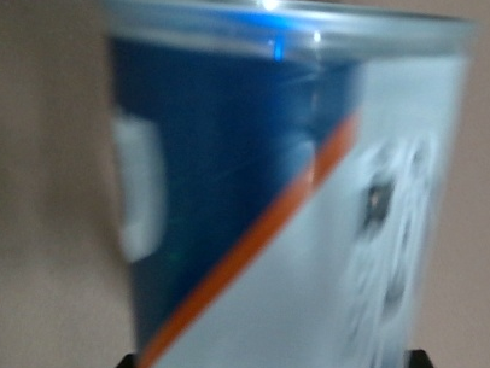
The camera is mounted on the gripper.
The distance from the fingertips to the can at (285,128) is 10 cm.
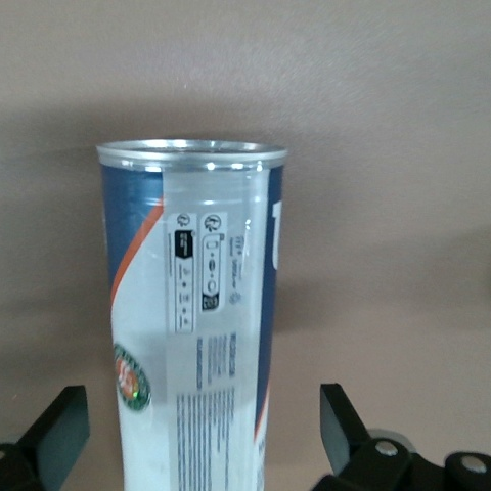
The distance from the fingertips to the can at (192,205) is 8 cm.
